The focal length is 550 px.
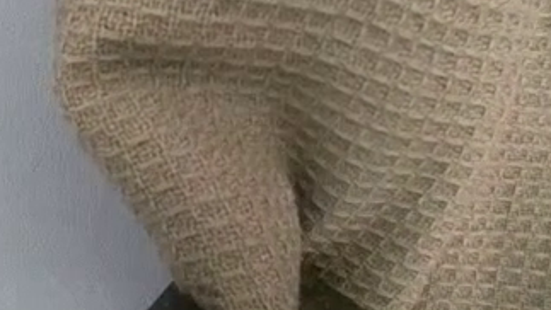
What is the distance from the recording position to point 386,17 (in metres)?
0.091

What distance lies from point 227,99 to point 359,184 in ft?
0.090

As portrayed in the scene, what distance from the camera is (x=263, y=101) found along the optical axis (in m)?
0.094

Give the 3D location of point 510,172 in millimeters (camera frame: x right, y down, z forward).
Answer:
(43, 4, 111)

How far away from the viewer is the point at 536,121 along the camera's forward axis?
0.363ft

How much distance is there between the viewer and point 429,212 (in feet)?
0.338

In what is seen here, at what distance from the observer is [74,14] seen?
3.17 inches

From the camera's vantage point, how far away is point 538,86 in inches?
4.31

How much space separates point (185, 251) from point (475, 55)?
0.058 meters

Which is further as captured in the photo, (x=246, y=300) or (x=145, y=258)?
(x=145, y=258)

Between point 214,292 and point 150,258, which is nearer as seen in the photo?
point 214,292

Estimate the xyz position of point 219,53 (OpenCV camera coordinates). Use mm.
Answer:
(-9, -16, 88)

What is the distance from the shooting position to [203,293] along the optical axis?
0.081 m

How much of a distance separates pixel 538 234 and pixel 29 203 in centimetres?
9.8

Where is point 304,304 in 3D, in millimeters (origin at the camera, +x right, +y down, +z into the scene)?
(4, 22, 83)

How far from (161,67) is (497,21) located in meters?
0.057

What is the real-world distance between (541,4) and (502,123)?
22 millimetres

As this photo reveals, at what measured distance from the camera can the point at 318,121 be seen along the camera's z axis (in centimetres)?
9.6

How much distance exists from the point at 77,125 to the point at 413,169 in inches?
2.25

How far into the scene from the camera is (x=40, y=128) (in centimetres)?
9.8
